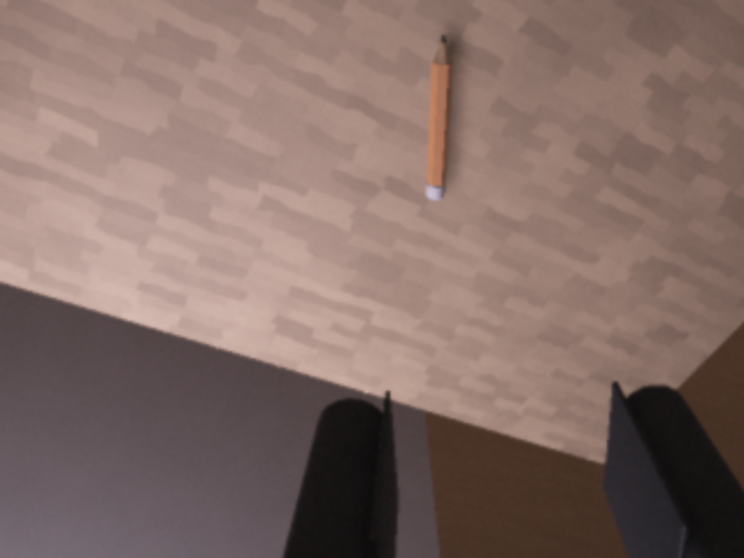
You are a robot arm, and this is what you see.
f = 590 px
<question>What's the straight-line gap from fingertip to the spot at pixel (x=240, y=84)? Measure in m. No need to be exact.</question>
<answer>around 0.27 metres</answer>
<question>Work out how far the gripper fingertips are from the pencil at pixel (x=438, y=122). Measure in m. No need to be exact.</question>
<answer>around 0.24 metres</answer>
